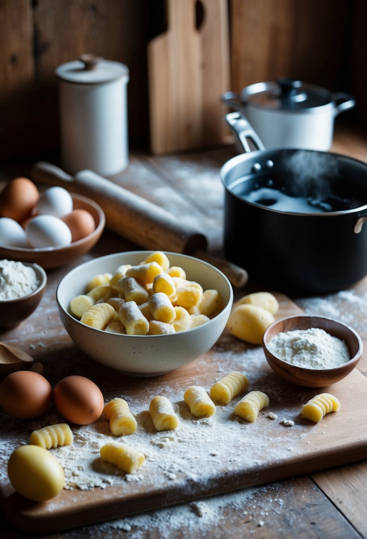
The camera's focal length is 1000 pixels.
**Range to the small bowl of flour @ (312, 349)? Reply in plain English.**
From the lens, the small bowl of flour @ (312, 349) is about 1145 millimeters away.

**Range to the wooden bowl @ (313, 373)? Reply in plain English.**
From the lens, the wooden bowl @ (313, 373) is about 1112 millimeters away.

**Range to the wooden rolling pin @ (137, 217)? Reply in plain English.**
From the lens, the wooden rolling pin @ (137, 217) is about 1456 millimeters away.

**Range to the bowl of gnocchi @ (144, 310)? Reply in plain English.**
From the lens, the bowl of gnocchi @ (144, 310) is about 1134 millimeters away.

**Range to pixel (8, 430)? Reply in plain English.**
From the lens, pixel (8, 430) is about 1078 millimeters away.

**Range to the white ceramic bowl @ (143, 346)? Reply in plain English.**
From the lens, the white ceramic bowl @ (143, 346) is about 1092 millimeters away.

